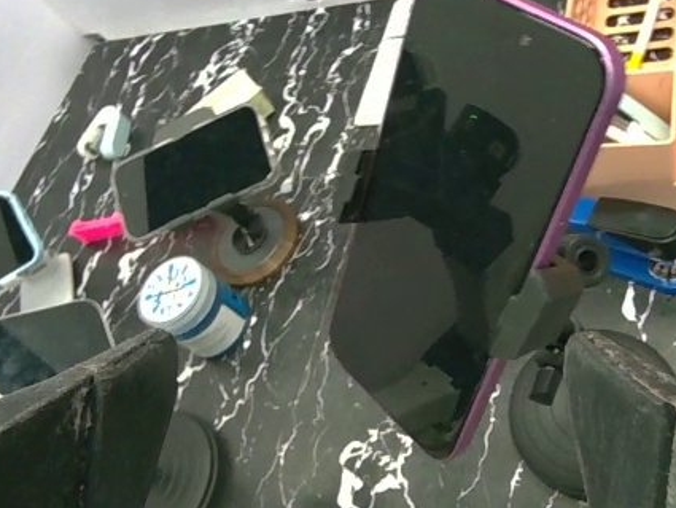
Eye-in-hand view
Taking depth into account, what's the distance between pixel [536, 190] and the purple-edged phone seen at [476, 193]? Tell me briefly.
Looks like 20 millimetres.
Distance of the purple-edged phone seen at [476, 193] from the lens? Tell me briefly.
190 millimetres, roughly.
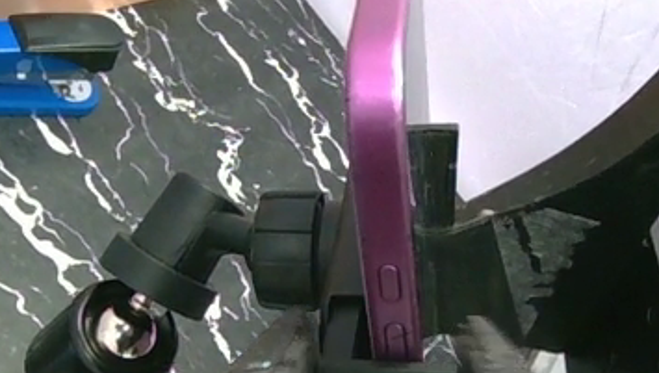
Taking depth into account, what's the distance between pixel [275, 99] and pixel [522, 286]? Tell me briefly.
Looks like 470 millimetres.
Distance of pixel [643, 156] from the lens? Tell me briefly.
183 millimetres, roughly.
